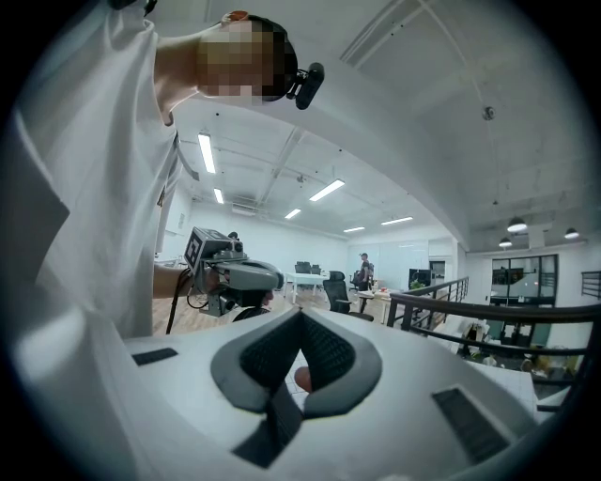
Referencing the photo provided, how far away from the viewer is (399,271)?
16.796 ft

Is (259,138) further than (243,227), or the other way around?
(243,227)

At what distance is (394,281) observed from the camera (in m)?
5.149

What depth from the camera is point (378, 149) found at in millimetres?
1036

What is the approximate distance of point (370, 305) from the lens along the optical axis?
435.2 centimetres

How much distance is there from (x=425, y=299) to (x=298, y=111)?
1772mm

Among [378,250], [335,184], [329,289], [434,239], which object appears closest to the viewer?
[329,289]

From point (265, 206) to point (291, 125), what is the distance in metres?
4.426

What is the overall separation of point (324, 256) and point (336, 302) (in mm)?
5130

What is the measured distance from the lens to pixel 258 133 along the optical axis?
260.5cm

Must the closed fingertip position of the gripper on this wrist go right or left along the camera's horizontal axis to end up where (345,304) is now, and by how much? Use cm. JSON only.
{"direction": "right", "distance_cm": 72.3}

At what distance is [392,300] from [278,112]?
1866 millimetres

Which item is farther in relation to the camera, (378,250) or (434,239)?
(378,250)

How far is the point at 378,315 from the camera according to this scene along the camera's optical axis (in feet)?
11.615

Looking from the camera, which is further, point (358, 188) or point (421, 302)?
point (358, 188)

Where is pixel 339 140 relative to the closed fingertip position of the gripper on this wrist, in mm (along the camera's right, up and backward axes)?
(318, 864, -911)

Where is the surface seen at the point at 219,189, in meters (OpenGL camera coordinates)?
(-2.622, 1.568, -4.020)

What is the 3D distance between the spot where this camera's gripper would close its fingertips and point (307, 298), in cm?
518.1

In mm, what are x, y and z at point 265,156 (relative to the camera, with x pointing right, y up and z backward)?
(-954, 2152, -3358)

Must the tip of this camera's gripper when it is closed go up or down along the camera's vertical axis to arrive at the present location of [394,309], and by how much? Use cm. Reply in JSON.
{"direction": "down", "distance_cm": 64.7}

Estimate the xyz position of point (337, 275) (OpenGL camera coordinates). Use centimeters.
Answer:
(65.4, -67.9, -250.4)

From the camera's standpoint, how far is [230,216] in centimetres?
595.7

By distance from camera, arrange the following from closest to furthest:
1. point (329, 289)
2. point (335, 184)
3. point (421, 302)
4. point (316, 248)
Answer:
point (421, 302)
point (329, 289)
point (335, 184)
point (316, 248)

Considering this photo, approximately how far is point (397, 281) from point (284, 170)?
6005 millimetres

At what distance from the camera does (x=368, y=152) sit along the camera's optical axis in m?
1.096

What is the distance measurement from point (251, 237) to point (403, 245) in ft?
21.692

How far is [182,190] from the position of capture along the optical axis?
4366 millimetres
